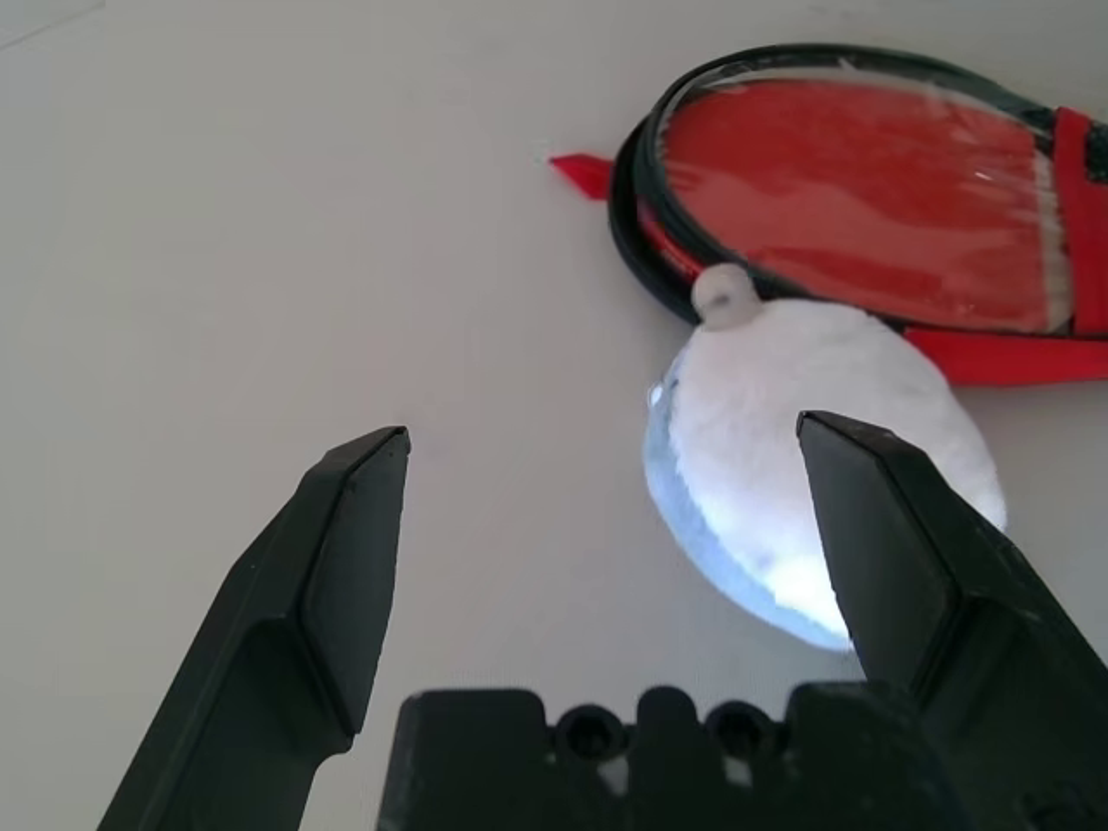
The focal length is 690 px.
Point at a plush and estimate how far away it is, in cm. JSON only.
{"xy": [759, 362], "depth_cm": 16.1}
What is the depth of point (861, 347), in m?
0.16
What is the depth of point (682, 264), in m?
0.24
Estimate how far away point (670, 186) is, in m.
0.27
